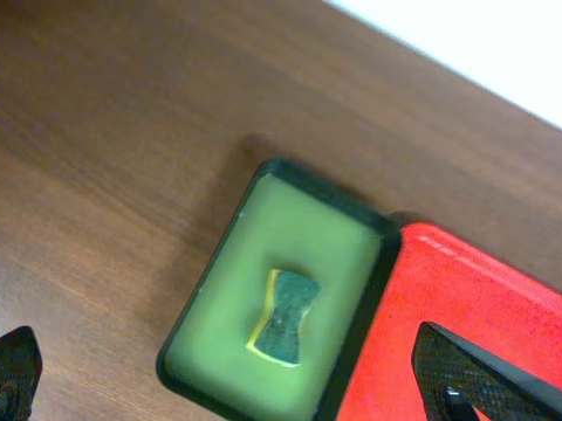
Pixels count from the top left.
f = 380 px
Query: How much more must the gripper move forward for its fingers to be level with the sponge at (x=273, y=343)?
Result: 0.224 m
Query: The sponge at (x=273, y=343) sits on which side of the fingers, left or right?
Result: right
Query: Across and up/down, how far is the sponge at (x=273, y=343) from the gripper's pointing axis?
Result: 0.046 m to the right / 0.225 m down
